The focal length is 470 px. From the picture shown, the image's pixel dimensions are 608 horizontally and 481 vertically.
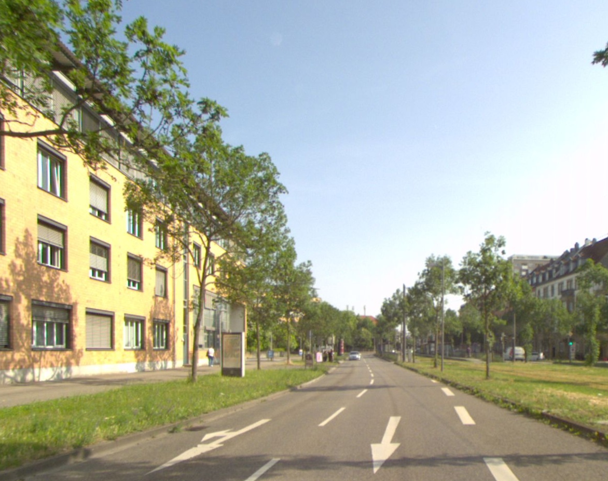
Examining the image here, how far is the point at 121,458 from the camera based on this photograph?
790cm

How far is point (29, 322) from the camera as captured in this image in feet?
68.1

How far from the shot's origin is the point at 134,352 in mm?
28826

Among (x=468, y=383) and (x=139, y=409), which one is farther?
(x=468, y=383)

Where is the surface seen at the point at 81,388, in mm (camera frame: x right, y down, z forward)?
(-8227, 5663, 18780)

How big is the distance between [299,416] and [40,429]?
555 cm

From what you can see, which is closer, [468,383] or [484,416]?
[484,416]

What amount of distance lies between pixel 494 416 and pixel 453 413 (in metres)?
1.05

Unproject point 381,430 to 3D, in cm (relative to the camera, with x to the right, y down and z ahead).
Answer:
(156, 382, 894)

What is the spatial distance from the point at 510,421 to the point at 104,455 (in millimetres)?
7926

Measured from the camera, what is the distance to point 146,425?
30.8 feet

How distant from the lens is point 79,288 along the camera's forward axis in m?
24.4

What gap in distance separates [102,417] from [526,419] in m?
9.62

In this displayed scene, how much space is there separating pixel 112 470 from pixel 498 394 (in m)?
10.7

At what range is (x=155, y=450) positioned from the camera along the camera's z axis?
328 inches

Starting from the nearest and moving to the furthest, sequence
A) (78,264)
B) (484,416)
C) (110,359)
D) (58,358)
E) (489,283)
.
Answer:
(484,416)
(489,283)
(58,358)
(78,264)
(110,359)

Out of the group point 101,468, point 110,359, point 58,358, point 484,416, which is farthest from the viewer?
point 110,359

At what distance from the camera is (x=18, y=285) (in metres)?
20.5

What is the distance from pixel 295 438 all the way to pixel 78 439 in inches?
139

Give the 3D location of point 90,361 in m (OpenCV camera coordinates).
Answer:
(-10.16, 6.04, 24.44)

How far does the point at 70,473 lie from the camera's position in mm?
6949

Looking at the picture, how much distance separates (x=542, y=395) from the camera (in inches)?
515

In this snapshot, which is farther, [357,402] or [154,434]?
[357,402]
